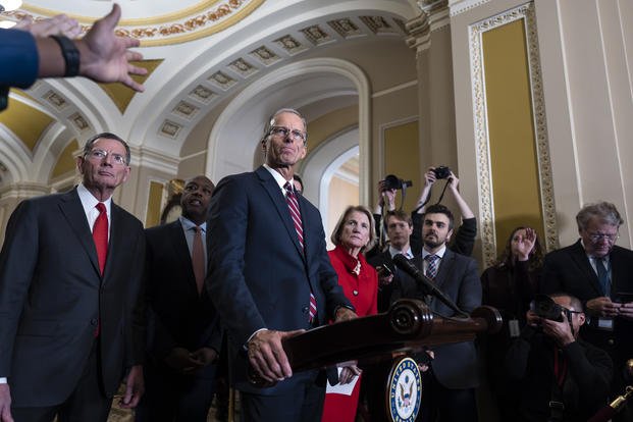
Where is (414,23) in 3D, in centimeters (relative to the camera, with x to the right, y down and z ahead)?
(90, -172, 470)

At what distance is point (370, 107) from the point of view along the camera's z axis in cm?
612

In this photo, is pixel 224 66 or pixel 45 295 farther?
pixel 224 66

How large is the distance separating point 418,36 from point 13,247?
4054 mm

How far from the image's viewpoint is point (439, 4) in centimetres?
431

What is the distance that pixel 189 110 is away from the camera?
8.03 m

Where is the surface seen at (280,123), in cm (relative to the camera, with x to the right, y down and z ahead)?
(-11, -28, 162)

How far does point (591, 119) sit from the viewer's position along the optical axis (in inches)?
125

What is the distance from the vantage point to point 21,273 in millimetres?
1562

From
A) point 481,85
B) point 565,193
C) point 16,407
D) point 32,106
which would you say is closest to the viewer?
point 16,407

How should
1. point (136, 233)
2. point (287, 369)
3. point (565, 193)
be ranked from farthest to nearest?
1. point (565, 193)
2. point (136, 233)
3. point (287, 369)

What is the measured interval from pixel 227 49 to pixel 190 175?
217 cm

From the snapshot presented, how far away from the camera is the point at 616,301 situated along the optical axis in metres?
2.24

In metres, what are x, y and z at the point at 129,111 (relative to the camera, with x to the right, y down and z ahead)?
(-2.85, -1.52, 7.82)

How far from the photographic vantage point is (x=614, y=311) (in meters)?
2.15

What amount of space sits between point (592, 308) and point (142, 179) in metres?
7.00

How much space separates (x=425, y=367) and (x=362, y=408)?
36 cm

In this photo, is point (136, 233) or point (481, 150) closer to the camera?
point (136, 233)

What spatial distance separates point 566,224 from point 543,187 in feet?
0.99

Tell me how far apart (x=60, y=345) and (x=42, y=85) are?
7.42 metres

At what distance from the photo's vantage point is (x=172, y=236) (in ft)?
7.51

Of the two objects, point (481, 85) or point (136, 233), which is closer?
point (136, 233)

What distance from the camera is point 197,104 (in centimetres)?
793
